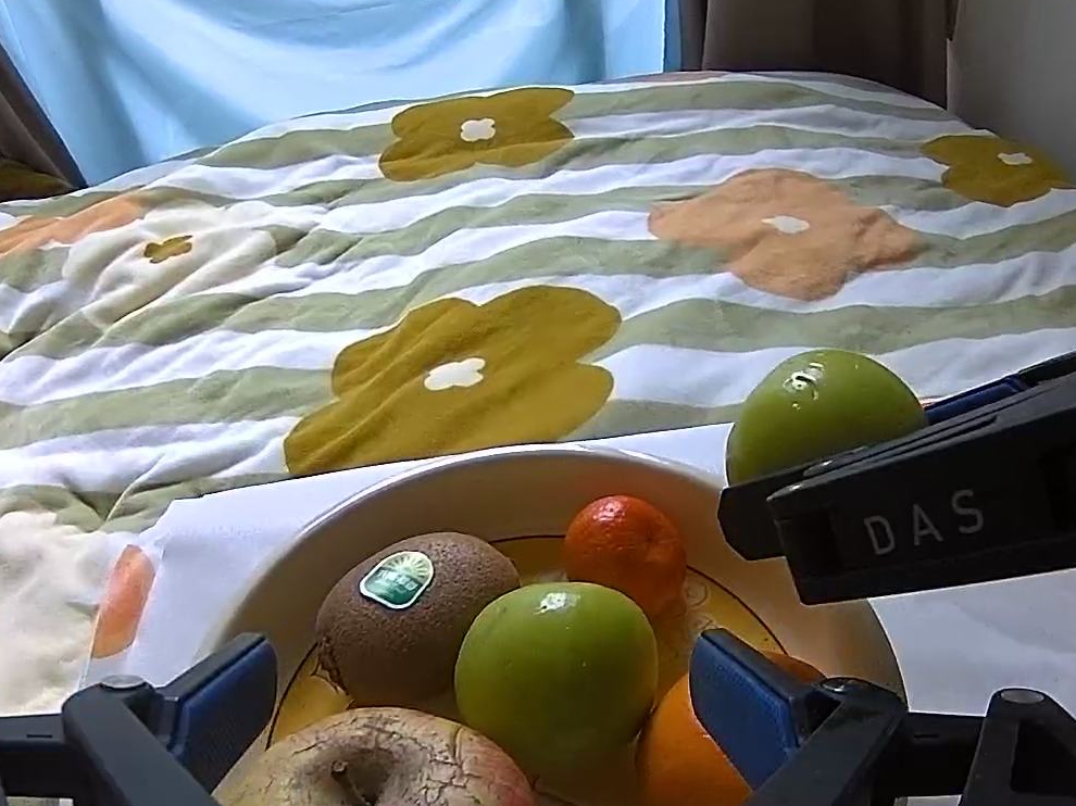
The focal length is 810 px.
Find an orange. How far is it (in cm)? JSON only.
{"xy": [620, 544], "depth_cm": 23.2}
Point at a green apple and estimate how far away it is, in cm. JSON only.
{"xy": [560, 662], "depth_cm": 19.0}
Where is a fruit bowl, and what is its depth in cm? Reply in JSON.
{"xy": [517, 500], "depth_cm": 26.7}
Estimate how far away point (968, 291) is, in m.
0.68
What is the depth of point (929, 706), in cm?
21.3
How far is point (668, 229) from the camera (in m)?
0.79
